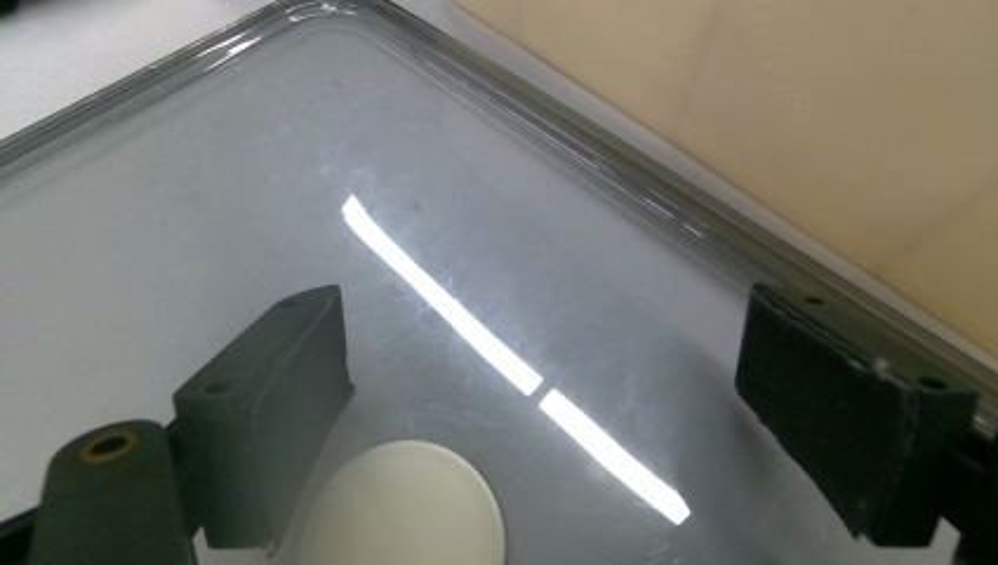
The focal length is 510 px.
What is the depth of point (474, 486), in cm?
9.4
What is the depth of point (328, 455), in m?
0.100
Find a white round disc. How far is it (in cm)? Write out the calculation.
Location: (406, 509)
Endpoints: (318, 502), (495, 502)
Size in pixels = 495 - 318 = 177 px
Real size ≈ 3.3 cm
Distance = focal length * real size / size in pixels = 510 * 3.3 / 177 = 9.5 cm
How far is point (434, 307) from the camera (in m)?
0.116
